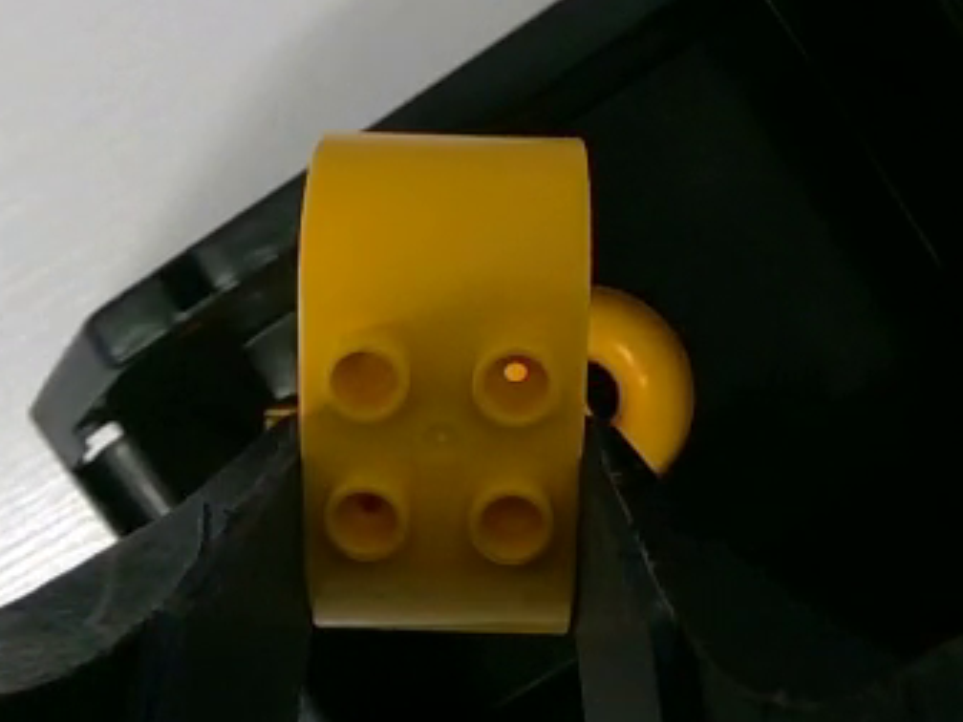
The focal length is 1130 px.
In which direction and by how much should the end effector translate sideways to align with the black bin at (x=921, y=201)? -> right by 3.7 inches
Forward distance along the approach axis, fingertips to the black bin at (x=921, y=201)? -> ~3.2 inches
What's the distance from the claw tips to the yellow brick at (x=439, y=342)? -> ~1.2 inches
